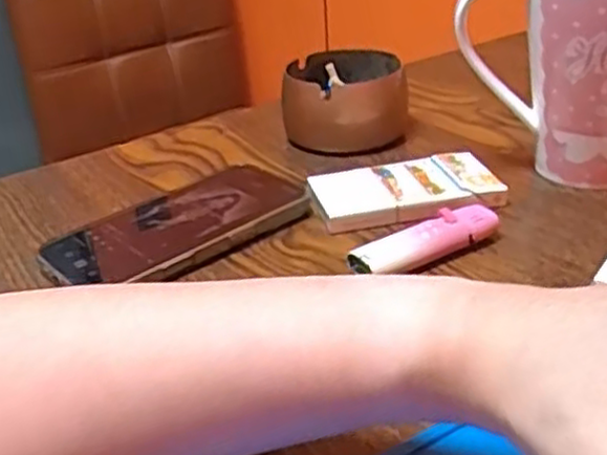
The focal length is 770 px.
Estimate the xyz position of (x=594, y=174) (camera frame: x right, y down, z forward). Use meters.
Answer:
(0.172, -0.032, 0.466)

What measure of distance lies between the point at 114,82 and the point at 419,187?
1.08 m

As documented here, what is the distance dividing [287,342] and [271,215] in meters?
0.21

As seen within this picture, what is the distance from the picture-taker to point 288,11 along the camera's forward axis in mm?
1594

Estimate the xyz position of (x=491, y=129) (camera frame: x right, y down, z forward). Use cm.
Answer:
(13.5, -7.1, 56.4)

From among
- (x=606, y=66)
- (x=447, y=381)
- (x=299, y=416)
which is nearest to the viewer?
(x=447, y=381)

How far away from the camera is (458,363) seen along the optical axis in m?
0.21

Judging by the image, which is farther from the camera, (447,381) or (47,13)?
(47,13)

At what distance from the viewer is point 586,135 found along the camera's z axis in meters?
0.45

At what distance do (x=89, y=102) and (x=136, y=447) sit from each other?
1297 mm

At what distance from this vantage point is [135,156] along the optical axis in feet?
1.80

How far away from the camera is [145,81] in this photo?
1459 millimetres

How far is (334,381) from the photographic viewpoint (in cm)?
22.1

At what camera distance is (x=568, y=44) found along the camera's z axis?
0.42 meters

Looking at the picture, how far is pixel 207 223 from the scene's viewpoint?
437 millimetres

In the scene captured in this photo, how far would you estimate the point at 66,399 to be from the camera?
0.24 meters

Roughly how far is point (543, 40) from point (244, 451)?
0.29 metres

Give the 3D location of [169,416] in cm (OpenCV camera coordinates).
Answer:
(-4.2, 5.8, 23.6)

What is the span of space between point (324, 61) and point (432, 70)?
0.16m

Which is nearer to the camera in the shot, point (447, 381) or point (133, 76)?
point (447, 381)

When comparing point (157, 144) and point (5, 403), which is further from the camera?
point (157, 144)

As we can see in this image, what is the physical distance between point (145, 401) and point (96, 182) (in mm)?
307

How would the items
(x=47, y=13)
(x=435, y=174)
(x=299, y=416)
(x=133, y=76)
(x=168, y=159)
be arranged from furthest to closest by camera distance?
(x=133, y=76)
(x=47, y=13)
(x=168, y=159)
(x=435, y=174)
(x=299, y=416)
